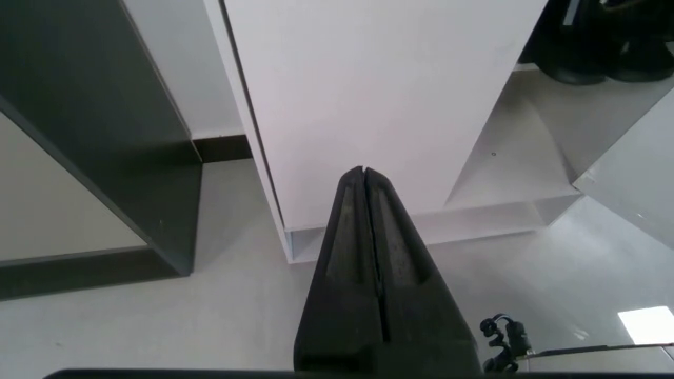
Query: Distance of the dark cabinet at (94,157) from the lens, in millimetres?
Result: approximately 369 millimetres
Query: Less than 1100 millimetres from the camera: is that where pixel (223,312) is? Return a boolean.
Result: true
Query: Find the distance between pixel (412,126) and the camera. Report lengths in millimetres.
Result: approximately 363 millimetres
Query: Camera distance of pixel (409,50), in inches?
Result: approximately 11.4 inches
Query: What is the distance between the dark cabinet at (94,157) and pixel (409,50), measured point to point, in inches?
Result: approximately 13.3 inches
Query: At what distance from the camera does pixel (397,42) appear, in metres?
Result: approximately 0.282 metres
